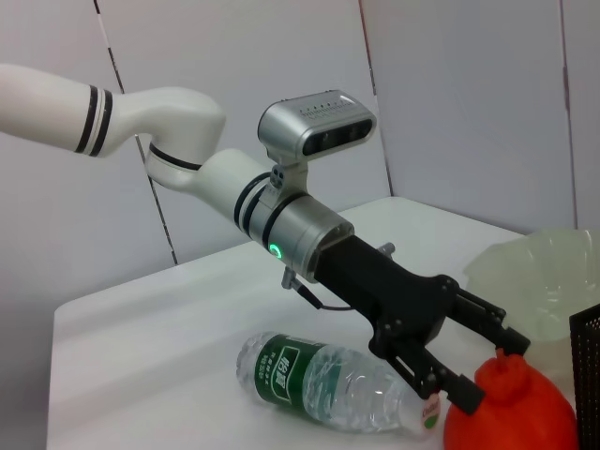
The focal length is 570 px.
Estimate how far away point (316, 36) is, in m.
0.925
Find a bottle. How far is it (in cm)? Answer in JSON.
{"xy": [329, 384], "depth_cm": 44.1}
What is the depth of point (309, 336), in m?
0.615
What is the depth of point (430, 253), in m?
0.759
